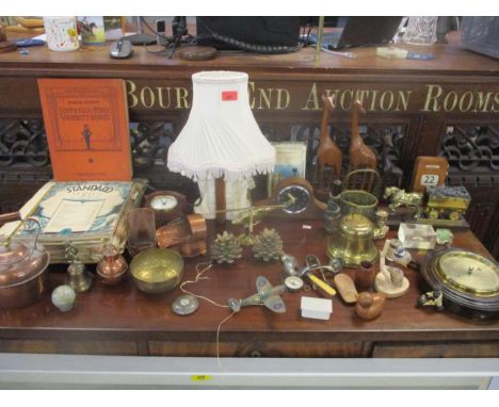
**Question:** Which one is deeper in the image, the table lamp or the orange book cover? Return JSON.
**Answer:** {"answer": "orange book cover"}

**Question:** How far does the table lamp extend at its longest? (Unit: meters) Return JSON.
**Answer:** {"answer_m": 0.39}

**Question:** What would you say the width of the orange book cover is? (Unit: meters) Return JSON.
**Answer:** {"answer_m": 0.25}

